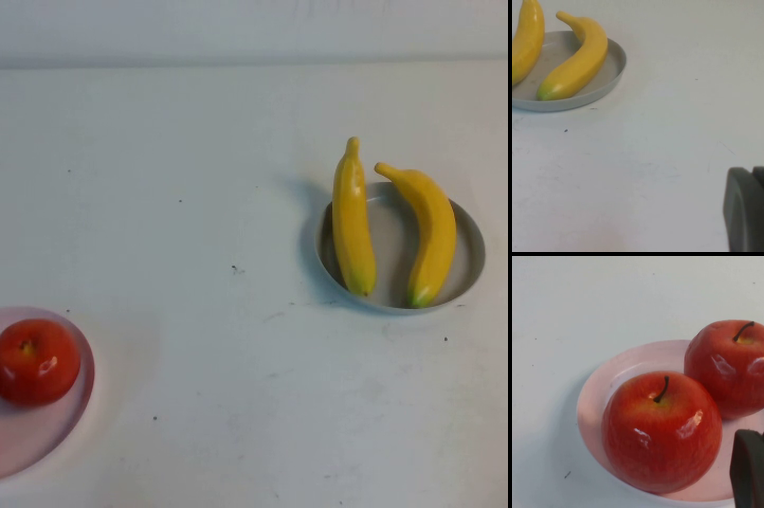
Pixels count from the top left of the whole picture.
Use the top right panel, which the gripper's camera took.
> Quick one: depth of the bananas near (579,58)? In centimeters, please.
35.1 centimetres or so.
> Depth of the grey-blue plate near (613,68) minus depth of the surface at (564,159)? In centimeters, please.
About 10.3 centimetres.
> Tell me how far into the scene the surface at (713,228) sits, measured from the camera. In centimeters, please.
About 23.7 centimetres from the camera.
